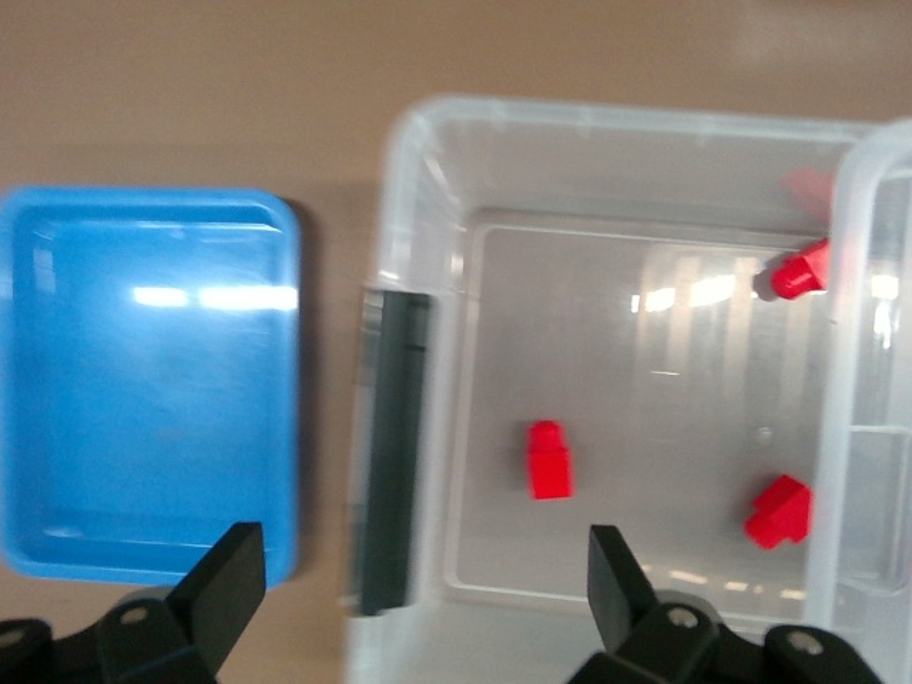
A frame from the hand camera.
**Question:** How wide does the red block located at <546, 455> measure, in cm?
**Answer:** 3.2 centimeters.

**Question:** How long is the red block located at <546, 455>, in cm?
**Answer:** 5.8 centimeters.

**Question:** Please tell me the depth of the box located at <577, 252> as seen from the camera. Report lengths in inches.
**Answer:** 17.5 inches.

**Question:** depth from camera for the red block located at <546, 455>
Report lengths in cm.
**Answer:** 41.9 centimeters.

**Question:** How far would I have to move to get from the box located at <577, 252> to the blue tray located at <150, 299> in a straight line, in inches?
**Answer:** 14.4 inches.

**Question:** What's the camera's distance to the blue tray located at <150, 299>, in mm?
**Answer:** 475 millimeters.

